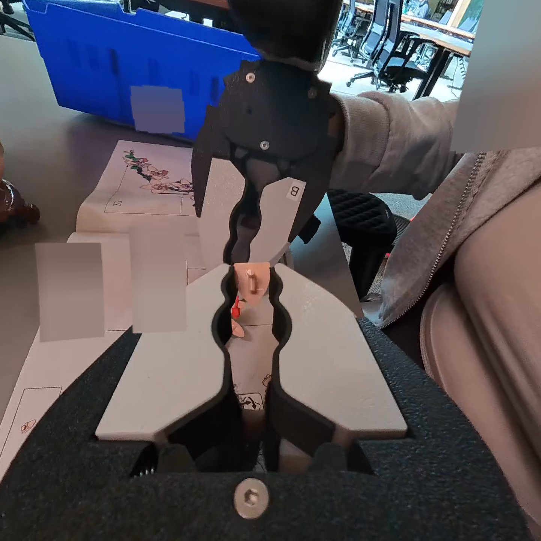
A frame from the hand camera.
Which is closest to the camera between the blue bin @ [133, 56] and the surface at [319, 259]?
surface at [319, 259]

Which is closest to the camera between the surface at [529, 263] and the surface at [373, 494]?
surface at [373, 494]

Which is closest to the camera between the surface at [415, 329] and the surface at [56, 110]?
surface at [415, 329]

Which is closest to the camera between the surface at [392, 225] and the surface at [117, 387]?
surface at [117, 387]

